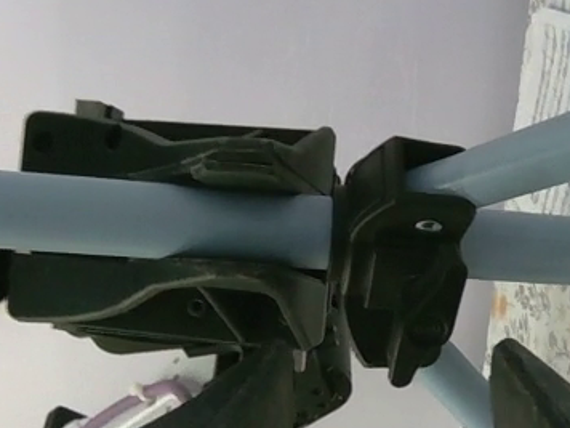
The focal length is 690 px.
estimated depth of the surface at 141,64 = 84 centimetres
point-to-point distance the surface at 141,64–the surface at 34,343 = 36 centimetres
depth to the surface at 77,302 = 22 centimetres
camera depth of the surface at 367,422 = 91 centimetres
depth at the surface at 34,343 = 89 centimetres
